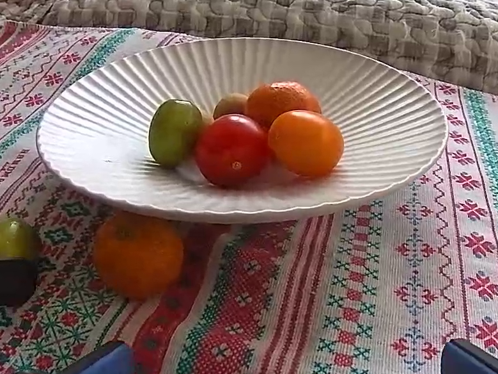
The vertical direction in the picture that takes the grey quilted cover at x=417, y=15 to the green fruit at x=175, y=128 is down.
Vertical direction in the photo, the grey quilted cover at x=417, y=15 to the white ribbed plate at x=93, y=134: down.
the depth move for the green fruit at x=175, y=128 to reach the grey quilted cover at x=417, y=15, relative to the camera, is farther
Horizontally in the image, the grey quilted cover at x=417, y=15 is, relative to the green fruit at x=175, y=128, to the right.
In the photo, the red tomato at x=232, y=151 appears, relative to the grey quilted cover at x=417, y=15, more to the left.
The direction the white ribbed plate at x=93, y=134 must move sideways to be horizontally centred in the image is right.
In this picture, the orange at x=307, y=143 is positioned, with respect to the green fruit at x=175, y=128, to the right.
